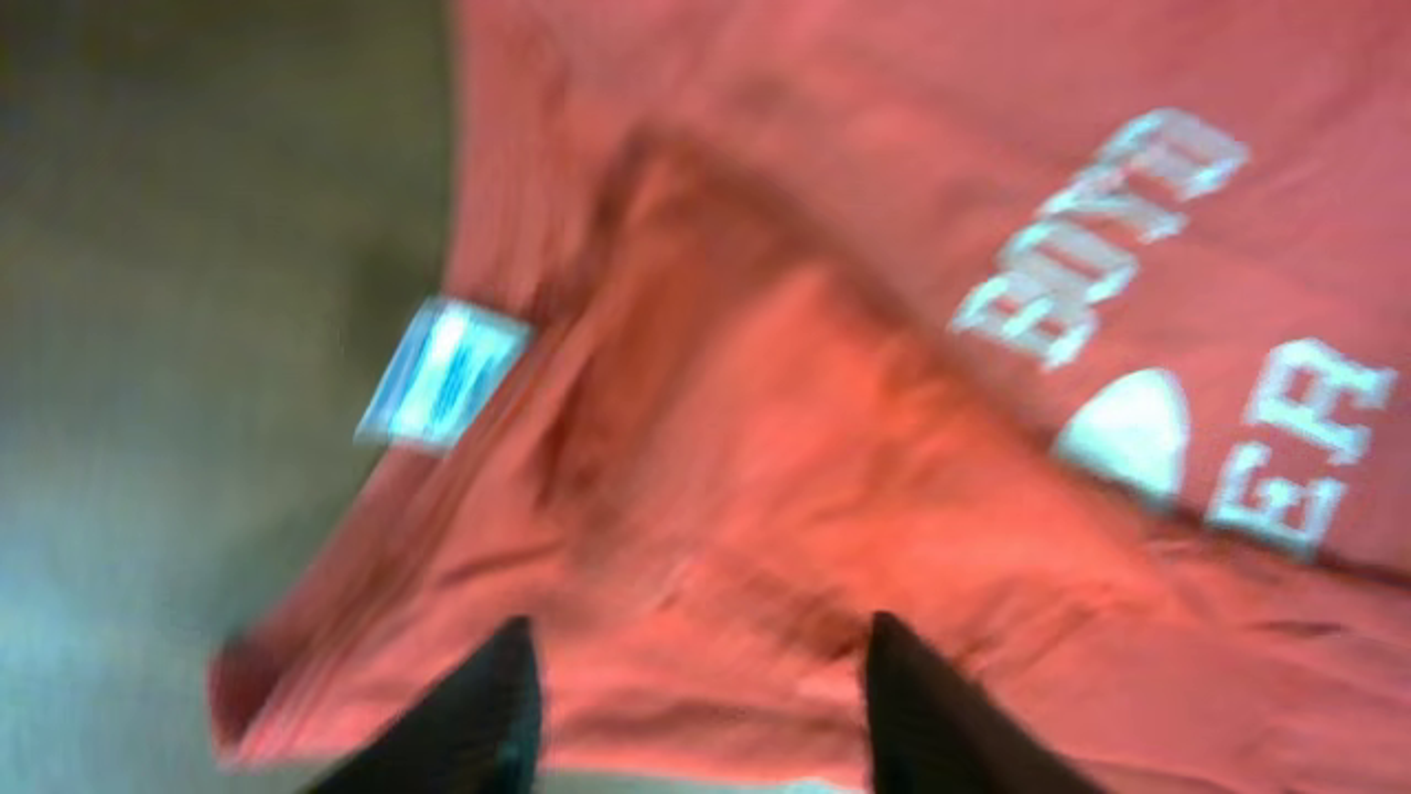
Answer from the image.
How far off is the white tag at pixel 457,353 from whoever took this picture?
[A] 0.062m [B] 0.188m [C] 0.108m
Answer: [B] 0.188m
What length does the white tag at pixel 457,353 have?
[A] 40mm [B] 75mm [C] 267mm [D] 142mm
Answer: [A] 40mm
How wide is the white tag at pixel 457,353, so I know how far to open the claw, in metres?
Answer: 0.026m
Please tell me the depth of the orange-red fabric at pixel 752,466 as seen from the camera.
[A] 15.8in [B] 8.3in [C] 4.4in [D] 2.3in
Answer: [B] 8.3in
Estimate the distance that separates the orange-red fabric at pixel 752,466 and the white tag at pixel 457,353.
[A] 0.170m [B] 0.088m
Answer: [B] 0.088m
